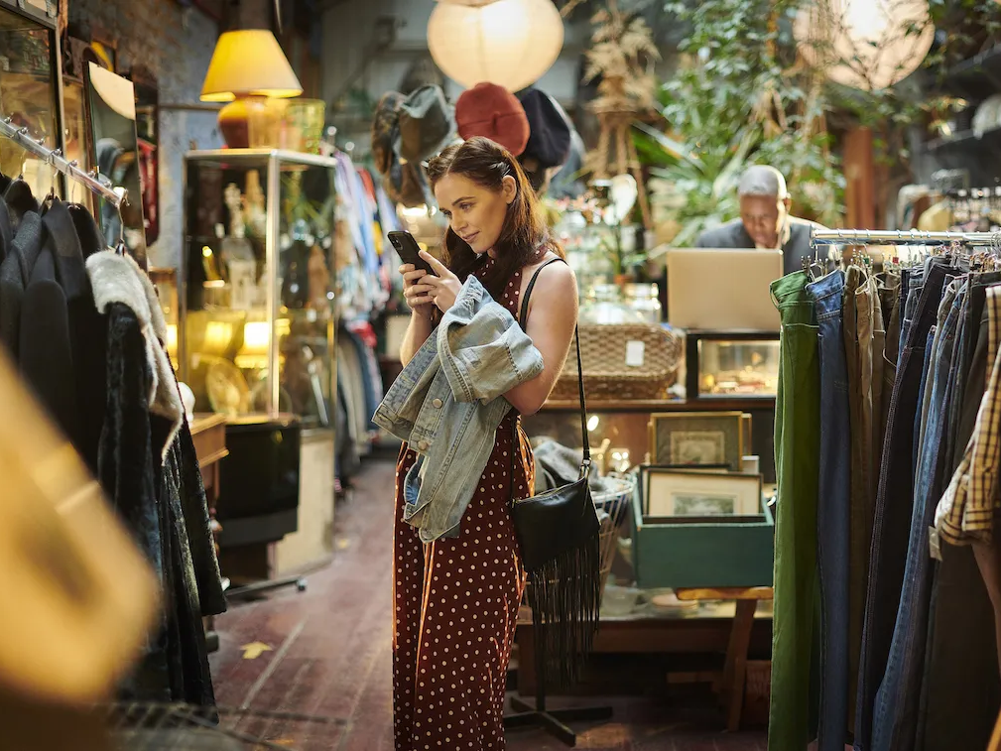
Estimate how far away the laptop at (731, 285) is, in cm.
369.1
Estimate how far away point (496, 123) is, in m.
3.701
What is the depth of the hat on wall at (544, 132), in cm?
407.0
